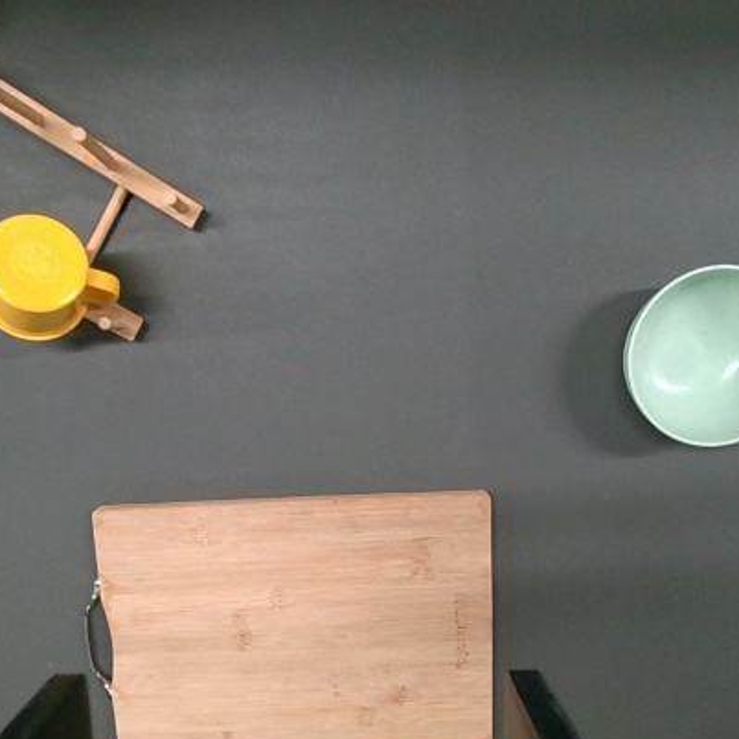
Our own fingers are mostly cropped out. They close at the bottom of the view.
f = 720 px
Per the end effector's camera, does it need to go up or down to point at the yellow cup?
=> up
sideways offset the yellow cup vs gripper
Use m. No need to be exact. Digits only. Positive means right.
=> -0.19
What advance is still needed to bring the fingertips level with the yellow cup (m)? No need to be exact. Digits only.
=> 0.32
